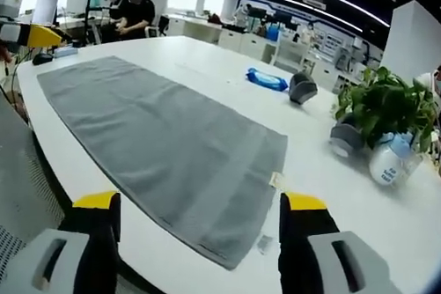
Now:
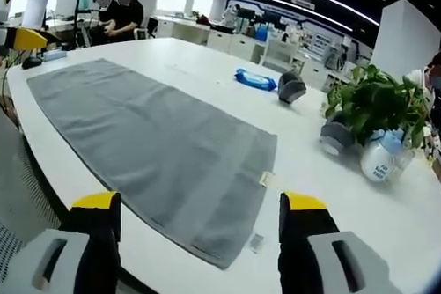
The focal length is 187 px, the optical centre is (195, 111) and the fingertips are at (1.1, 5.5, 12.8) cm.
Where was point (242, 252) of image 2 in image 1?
[249, 253]
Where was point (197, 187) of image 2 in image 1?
[206, 186]
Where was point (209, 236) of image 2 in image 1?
[216, 236]
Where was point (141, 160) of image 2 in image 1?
[151, 158]
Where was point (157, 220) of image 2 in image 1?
[165, 219]
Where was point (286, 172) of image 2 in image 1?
[295, 174]
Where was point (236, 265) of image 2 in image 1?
[243, 265]
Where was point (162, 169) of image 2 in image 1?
[172, 167]
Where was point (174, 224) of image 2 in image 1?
[183, 223]
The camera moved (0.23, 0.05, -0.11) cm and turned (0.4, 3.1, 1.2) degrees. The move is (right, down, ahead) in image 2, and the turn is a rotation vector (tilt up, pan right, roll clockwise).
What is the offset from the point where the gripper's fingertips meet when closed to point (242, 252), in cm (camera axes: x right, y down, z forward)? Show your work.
Same point in image 1: (249, 253)
Lens distortion: too large to triangulate
Depth by eye: about 17.8 cm
Right of the camera: about 5.8 cm
Down from the camera: about 17.8 cm
From the fingertips = (right, down, depth) - fingertips = (5.8, 17.8, 17.8) - (1.1, 5.5, 12.8) = (4.7, 12.3, 5.0) cm
Between the fingers? no
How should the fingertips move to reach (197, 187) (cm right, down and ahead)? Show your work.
Same point in image 1: (206, 186)
Lens distortion: small
Without the rotation = (206, 186) rotated by (-0.4, -3.1, -1.2) degrees = (197, 187)
Parallax in x = 197 - 197 = 0 px, too small to triangulate
Depth by eye: about 26.3 cm
Right of the camera: about 0.3 cm
Down from the camera: about 11.4 cm
From the fingertips = (right, down, depth) - fingertips = (0.3, 11.4, 26.3) - (1.1, 5.5, 12.8) = (-0.8, 5.9, 13.5) cm
Between the fingers? no
